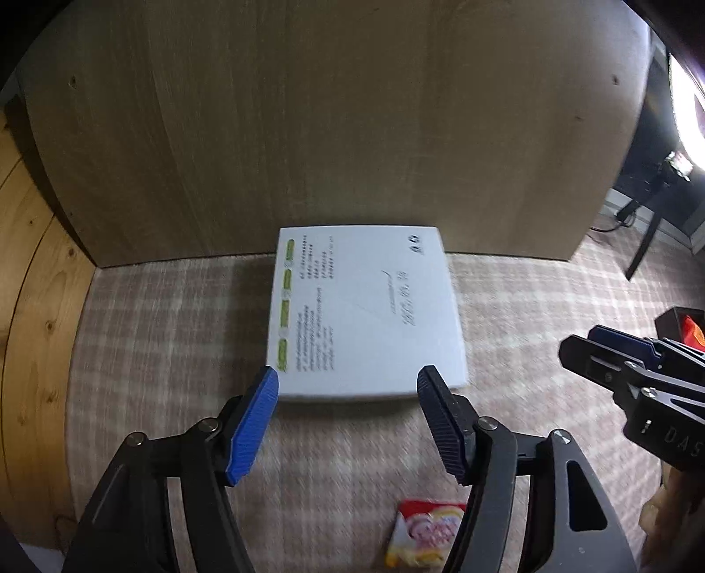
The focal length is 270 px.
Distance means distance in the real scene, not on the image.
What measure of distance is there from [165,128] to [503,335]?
240 millimetres

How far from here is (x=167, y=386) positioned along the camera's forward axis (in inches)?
5.57

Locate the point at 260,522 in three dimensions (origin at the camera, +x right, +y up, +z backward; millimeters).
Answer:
(-52, -130, -110)

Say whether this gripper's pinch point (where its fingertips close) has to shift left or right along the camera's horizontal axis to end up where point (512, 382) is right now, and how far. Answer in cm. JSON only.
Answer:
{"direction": "right", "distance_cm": 10.8}

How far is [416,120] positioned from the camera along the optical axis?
0.12m

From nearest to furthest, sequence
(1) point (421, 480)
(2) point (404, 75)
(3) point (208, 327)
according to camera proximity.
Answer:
(2) point (404, 75) < (1) point (421, 480) < (3) point (208, 327)

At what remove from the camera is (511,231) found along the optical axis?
181 millimetres

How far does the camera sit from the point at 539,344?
0.16 metres

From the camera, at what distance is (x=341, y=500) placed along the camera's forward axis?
0.12 metres

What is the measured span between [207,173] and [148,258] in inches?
4.09

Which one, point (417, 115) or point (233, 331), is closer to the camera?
point (417, 115)

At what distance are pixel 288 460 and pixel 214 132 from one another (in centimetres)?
18.1

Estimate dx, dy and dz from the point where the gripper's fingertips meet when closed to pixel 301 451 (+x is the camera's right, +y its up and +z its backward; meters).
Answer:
(-0.027, -0.051, -0.001)

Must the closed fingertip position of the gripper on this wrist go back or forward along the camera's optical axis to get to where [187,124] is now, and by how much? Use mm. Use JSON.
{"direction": "back", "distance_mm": 32}

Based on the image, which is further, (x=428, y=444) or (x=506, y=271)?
(x=506, y=271)

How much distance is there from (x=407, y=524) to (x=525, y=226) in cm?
22.3

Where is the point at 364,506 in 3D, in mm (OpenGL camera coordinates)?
(8, -117, -118)

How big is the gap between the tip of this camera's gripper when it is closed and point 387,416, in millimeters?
41

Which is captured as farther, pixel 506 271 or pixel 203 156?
pixel 506 271

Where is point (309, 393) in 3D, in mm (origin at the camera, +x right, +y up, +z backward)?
(-17, -42, -112)

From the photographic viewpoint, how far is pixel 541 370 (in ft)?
0.50

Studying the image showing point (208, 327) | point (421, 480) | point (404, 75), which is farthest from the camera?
point (208, 327)

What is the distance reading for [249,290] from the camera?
0.567ft

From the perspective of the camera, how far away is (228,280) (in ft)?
0.57

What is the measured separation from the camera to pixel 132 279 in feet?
0.57

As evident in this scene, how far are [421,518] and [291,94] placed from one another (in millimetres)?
240

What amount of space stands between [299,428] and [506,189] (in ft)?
0.66
